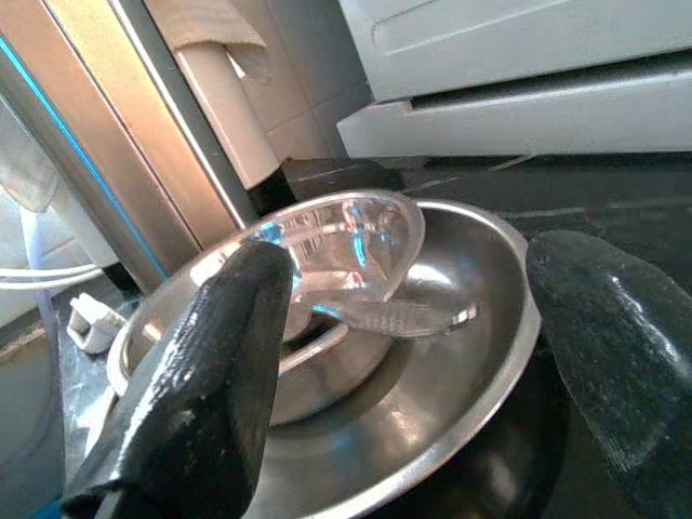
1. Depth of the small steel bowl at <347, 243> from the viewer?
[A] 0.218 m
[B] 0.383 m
A
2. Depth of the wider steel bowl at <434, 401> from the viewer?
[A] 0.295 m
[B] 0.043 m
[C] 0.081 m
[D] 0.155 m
D
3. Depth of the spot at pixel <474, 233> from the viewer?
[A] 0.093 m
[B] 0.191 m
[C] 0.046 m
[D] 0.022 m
B
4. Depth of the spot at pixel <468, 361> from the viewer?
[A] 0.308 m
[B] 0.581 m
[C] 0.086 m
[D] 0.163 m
D
